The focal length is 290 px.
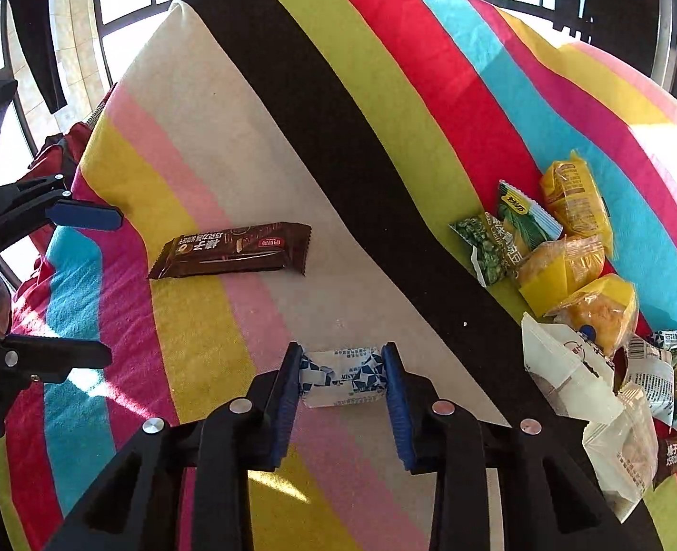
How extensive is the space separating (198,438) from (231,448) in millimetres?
15

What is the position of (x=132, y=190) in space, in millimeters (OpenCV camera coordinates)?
(-141, -58, 159)

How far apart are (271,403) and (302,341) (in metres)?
0.06

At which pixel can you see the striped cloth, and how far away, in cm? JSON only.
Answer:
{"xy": [254, 163], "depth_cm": 16.5}

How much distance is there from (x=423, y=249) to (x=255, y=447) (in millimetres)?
146

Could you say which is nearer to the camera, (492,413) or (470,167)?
(492,413)

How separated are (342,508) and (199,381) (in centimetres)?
8.7

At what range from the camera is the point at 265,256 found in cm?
15.9

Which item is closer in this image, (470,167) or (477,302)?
(477,302)

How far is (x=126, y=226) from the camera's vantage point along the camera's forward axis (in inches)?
6.85

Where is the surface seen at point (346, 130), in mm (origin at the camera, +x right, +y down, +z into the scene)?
(5, -84, 156)

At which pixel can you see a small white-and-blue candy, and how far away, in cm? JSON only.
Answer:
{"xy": [343, 378], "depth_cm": 10.9}

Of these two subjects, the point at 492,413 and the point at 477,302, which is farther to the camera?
the point at 477,302

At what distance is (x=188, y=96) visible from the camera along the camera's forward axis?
13.4cm

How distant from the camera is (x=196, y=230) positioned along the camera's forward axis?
0.18 metres

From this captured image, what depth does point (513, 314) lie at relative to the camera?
5.71 inches

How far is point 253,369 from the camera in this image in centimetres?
12.9

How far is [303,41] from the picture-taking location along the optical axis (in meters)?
0.13

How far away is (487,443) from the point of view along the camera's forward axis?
6.5cm
